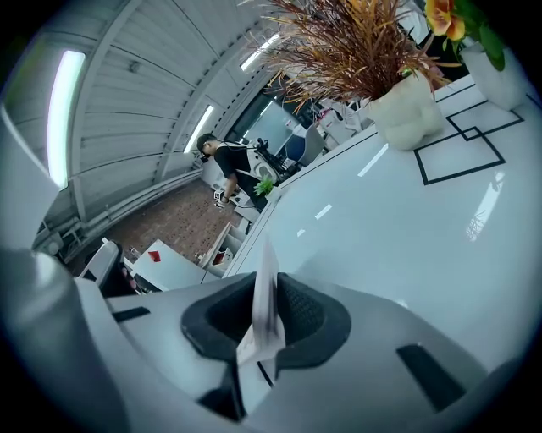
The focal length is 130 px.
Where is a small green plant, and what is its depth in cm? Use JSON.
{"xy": [264, 187], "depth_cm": 44.7}
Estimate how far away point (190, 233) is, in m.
2.515
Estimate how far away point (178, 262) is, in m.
1.408
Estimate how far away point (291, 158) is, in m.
2.122
